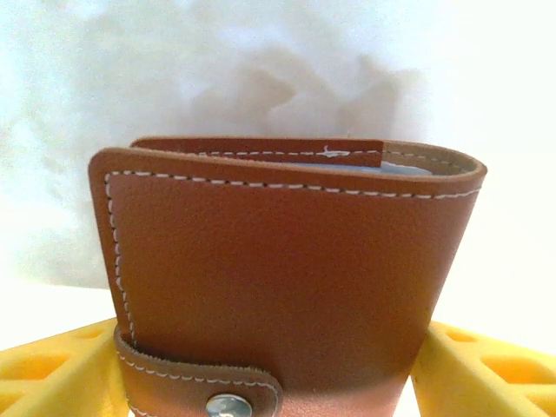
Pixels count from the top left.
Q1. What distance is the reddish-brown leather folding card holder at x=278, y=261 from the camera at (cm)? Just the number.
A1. 6.4

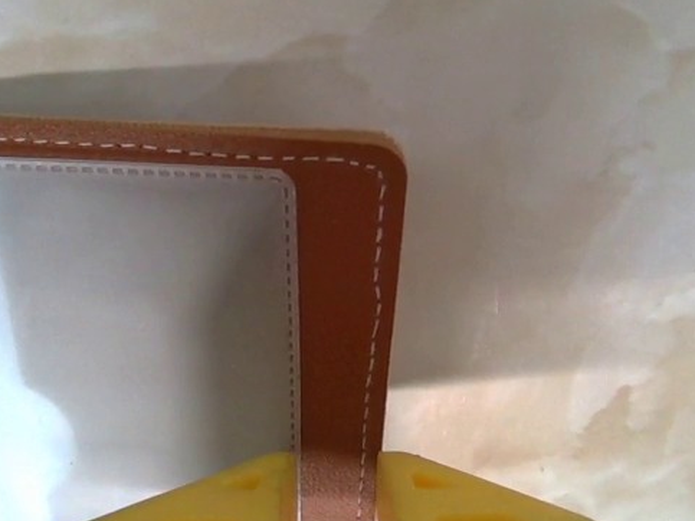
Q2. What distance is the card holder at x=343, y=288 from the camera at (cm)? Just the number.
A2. 8.7

